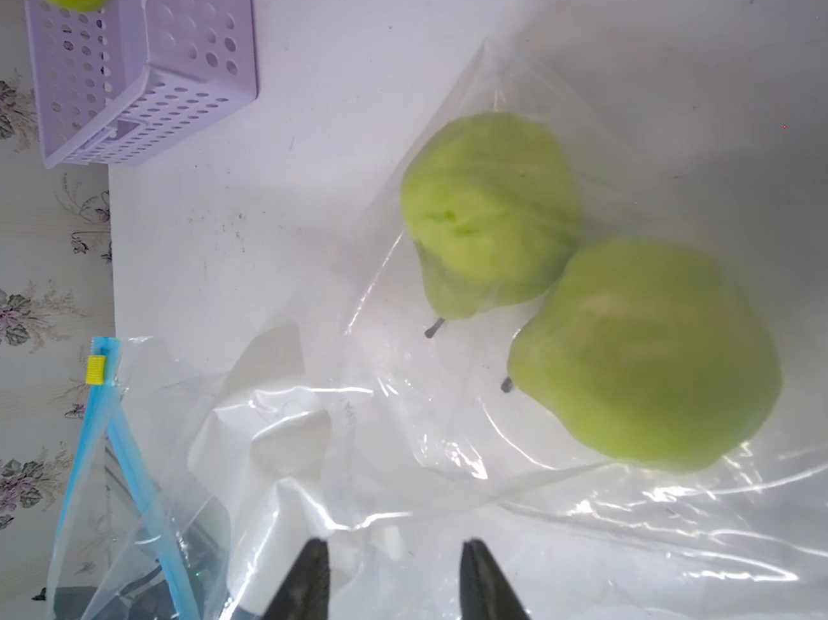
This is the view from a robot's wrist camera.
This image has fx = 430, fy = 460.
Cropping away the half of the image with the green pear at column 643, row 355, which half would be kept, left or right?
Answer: left
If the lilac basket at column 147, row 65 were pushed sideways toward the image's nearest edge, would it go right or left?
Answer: left
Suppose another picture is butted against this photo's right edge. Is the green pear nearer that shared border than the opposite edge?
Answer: yes
